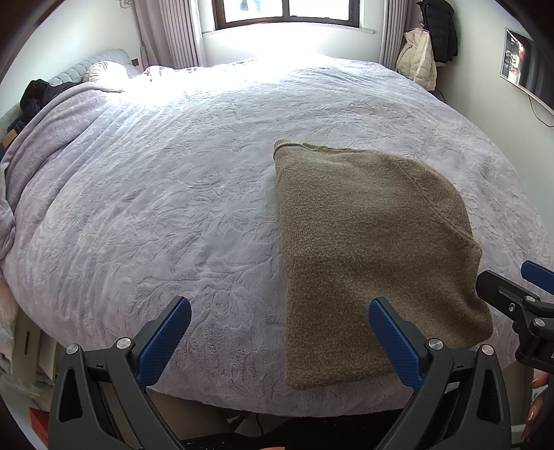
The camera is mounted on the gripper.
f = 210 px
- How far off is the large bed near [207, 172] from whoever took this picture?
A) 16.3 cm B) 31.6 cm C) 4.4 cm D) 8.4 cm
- B
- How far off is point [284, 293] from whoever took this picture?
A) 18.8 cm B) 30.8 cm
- A
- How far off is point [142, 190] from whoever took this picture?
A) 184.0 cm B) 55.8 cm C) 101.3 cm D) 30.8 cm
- D
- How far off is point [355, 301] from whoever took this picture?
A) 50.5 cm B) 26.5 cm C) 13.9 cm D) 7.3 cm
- C
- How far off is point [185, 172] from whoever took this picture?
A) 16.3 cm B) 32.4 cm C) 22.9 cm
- B
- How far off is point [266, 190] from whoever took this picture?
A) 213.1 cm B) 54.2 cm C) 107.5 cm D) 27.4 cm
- D
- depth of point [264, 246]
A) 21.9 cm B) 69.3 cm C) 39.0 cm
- A
